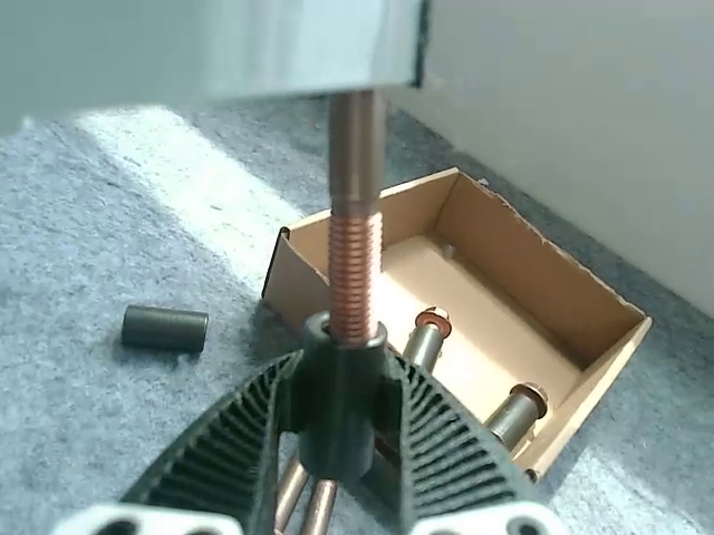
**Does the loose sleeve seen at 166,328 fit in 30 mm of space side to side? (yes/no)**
Yes.

